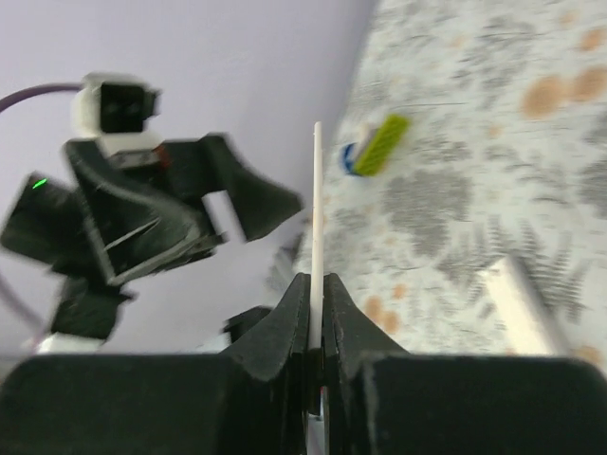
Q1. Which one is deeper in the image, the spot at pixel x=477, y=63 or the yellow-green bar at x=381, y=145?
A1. yellow-green bar at x=381, y=145

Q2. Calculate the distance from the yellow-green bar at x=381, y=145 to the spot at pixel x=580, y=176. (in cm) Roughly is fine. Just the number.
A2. 27

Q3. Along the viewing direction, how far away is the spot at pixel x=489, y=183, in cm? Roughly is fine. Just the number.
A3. 39

